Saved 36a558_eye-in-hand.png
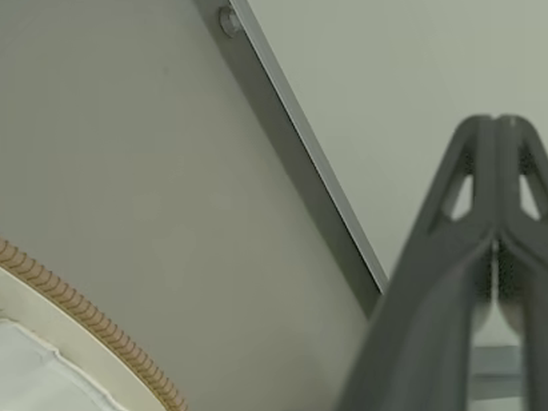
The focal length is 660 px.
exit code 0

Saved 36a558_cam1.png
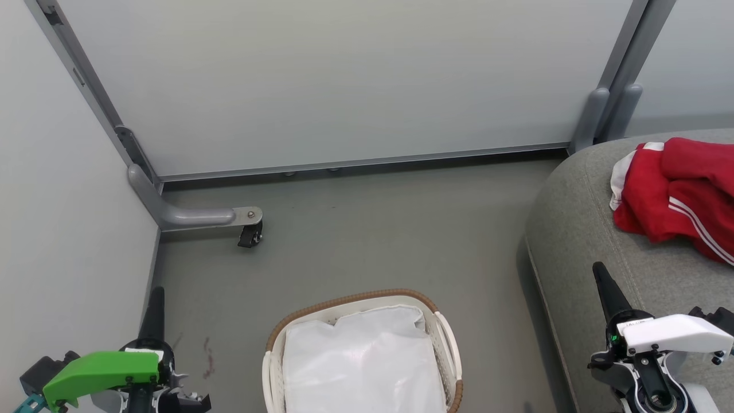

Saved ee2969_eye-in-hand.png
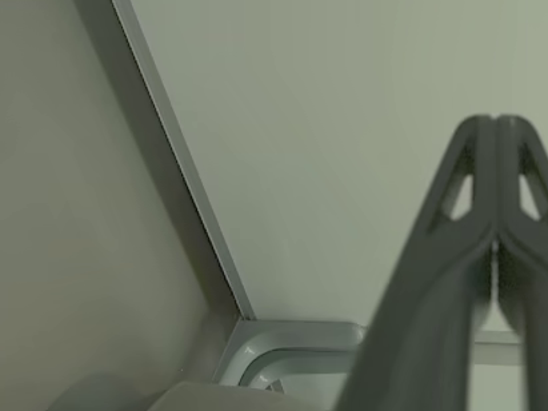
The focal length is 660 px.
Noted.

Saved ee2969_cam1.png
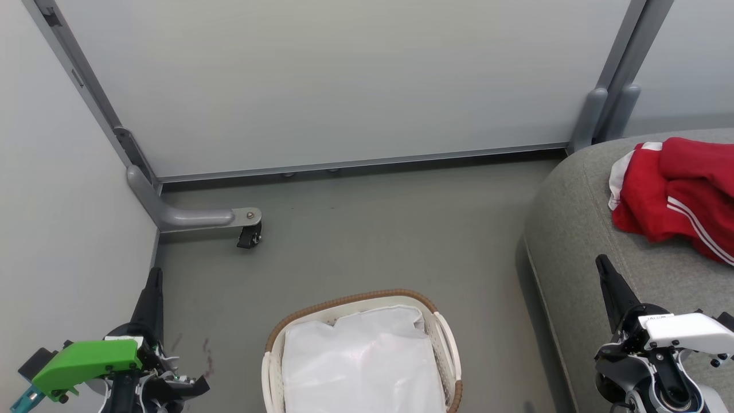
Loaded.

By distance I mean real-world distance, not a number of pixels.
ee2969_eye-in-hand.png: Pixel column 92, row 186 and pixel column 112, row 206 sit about 4 centimetres from each other.
